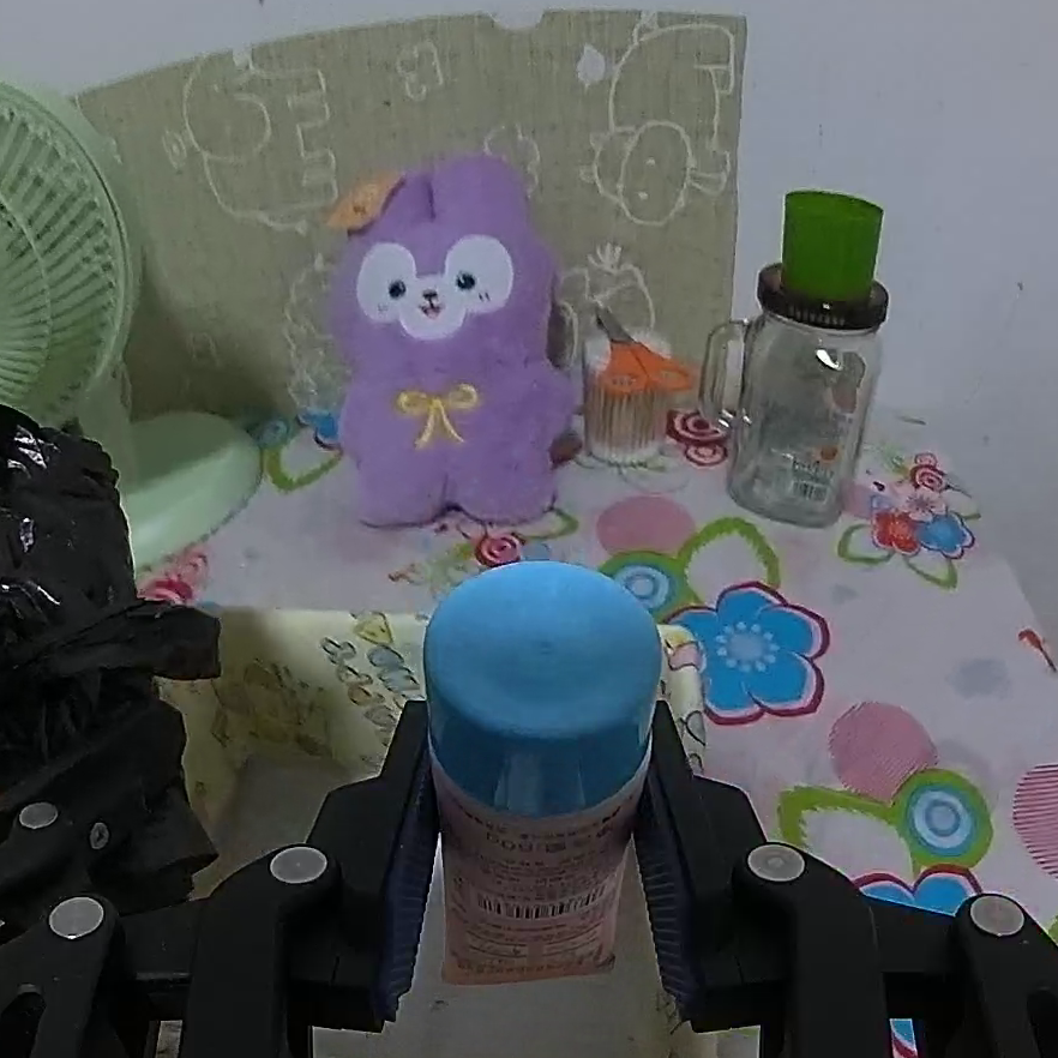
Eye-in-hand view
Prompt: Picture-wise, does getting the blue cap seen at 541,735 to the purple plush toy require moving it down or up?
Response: Up

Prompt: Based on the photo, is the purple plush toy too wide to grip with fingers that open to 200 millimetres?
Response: No

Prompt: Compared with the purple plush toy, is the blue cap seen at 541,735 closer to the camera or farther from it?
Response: Closer

